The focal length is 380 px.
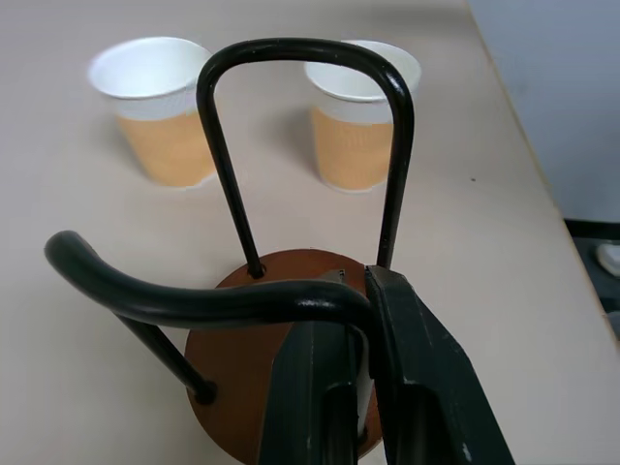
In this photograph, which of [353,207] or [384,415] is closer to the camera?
[384,415]

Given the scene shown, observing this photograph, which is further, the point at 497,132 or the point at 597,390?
the point at 497,132

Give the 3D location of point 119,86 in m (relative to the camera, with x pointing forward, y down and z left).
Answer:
(0.243, -0.096, 0.122)

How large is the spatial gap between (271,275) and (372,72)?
0.336 feet

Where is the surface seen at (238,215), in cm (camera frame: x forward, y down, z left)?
(15.2, -0.8, 2.8)

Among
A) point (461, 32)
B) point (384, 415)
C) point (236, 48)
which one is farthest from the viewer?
point (461, 32)

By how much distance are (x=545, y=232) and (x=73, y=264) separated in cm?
28.5

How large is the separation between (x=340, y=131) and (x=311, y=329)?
19.2cm

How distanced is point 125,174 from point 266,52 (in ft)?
0.78

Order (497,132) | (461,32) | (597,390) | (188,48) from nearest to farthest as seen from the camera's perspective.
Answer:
(597,390) → (188,48) → (497,132) → (461,32)

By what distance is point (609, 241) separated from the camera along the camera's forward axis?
0.97 metres

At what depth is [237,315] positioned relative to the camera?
6.1cm

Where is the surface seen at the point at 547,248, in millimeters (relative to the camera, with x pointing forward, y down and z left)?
(255, 9, -160)

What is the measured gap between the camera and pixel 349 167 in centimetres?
26.7

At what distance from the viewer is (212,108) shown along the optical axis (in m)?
0.11

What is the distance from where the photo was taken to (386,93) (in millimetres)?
94

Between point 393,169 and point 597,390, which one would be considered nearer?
point 393,169

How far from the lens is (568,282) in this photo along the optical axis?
24.1 centimetres

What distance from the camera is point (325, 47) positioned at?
9.1cm

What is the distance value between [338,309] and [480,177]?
10.35 inches

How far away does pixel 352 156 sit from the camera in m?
0.26

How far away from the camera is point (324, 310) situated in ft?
0.22

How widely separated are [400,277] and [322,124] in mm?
180
